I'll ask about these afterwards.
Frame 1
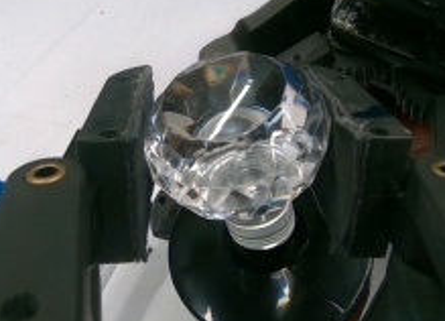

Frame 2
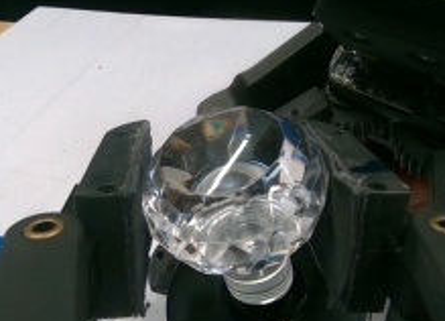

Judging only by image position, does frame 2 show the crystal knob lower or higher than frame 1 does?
lower
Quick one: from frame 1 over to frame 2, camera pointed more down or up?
up
